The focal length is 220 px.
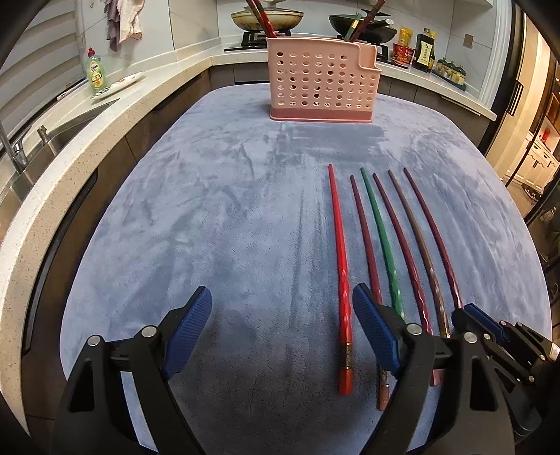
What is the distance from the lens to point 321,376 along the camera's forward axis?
0.123 metres

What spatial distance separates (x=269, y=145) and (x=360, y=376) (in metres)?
0.281

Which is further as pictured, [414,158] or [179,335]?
[414,158]

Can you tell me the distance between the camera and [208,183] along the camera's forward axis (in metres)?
0.237

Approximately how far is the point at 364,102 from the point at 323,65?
0.323 feet

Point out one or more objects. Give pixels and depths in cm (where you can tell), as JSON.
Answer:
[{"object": "pink perforated holder", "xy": [321, 84], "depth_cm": 27.4}, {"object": "bright red chopstick", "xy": [341, 262], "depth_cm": 17.3}, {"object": "stove", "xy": [254, 41]}, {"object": "dish soap bottle", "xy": [95, 71]}, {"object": "sink", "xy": [52, 140]}]

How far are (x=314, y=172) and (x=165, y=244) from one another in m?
0.180

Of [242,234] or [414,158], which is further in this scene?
[414,158]

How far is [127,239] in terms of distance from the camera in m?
0.193

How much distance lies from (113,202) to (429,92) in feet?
3.400

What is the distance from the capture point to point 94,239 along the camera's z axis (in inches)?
7.56

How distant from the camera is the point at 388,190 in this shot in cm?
22.7

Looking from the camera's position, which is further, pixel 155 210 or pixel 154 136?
pixel 154 136

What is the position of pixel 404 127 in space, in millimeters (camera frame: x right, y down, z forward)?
(237, -191, 332)

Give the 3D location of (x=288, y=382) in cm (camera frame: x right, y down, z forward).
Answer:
(0.6, 10.7, 12.2)

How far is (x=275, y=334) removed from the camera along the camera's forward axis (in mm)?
143

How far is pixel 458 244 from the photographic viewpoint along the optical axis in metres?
0.180

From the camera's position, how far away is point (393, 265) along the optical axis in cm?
16.8
